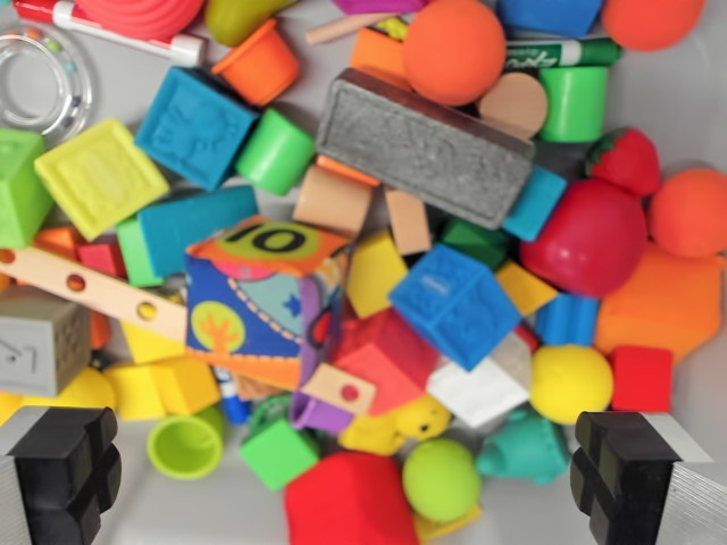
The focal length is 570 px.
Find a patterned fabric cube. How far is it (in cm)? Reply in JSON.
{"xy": [267, 298], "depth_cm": 32.4}
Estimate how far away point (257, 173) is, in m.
0.375
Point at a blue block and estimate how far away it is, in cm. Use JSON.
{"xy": [454, 304], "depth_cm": 35.4}
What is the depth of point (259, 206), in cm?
42.3
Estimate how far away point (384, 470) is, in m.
0.457
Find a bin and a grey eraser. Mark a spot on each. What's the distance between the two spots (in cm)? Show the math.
Bin: pixel (705, 102), depth ≈ 40.7 cm
Grey eraser: pixel (426, 144), depth ≈ 34.1 cm
Offset across the image ≈ 20.7 cm
Depth offset = 40.7 − 34.1 = 6.6 cm
Total distance = √(offset across the image² + depth offset²) = √(20.7² + 6.6²) = 21.7 cm
